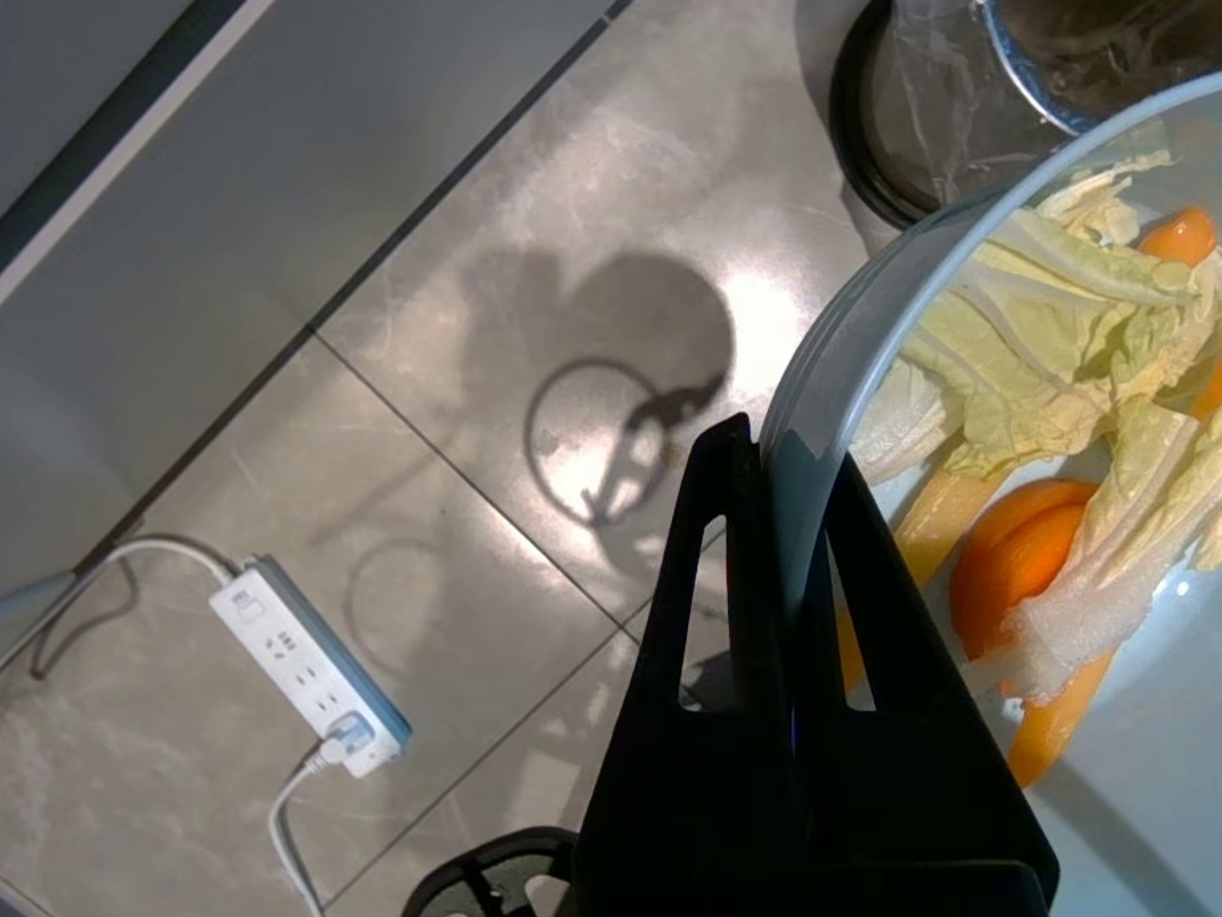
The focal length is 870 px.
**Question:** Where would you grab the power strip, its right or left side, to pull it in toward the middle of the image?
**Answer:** Right

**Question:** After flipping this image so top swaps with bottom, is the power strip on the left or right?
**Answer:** Left

